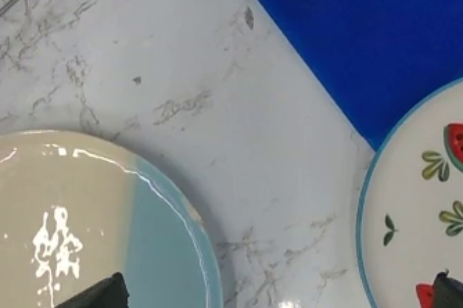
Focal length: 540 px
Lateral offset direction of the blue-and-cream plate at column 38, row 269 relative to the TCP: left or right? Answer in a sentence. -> From the hand's current position, the blue-and-cream plate at column 38, row 269 is to the left.
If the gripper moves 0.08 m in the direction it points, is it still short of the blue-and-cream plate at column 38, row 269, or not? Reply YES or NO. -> YES.
